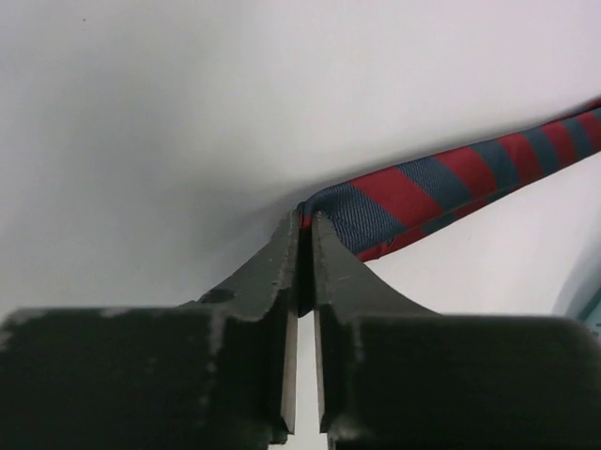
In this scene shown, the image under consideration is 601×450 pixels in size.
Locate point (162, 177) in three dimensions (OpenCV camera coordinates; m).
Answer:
(-0.052, -0.015, 0.135)

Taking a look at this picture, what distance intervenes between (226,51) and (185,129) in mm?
36

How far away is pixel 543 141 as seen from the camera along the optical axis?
0.220m

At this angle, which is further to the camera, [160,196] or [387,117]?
[387,117]

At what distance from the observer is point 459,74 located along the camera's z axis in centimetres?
21.4

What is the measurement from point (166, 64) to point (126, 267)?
0.074 metres

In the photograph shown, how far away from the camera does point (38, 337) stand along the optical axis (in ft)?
0.114

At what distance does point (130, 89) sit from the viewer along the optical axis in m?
0.128

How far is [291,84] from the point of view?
0.534 ft

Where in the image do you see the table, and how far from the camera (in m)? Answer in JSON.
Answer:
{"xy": [142, 112], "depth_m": 0.130}

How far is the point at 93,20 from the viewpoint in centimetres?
12.1

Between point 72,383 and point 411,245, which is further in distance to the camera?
point 411,245

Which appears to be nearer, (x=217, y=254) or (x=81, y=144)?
(x=81, y=144)

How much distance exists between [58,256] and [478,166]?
193 mm

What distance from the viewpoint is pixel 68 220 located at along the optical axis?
0.391 ft

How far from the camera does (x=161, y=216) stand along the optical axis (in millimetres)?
136

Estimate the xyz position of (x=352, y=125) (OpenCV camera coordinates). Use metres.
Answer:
(0.022, -0.045, 0.182)
